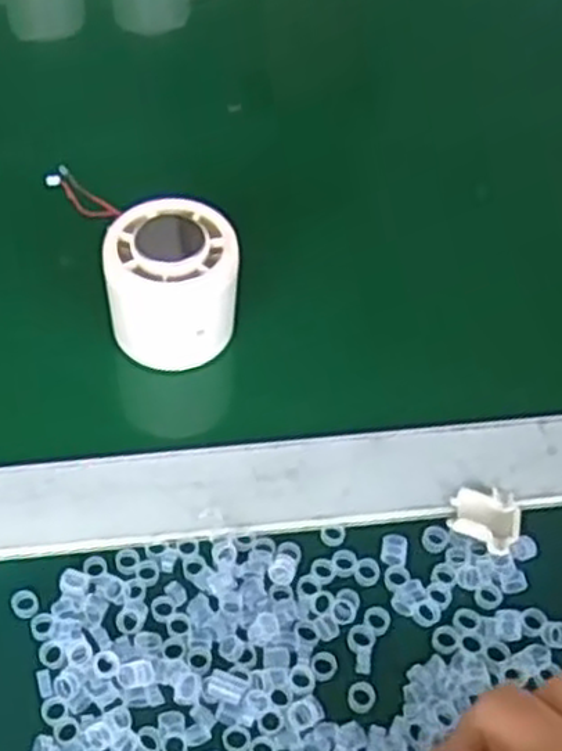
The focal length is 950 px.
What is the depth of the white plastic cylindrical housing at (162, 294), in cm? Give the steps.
Edges: (169, 197), (169, 372)
Real size ≈ 7.5 cm
Apparent size = 372 - 197 = 175 px
Depth = focal length * real size / apparent size = 950 * 7.5 / 175 = 40.7 cm
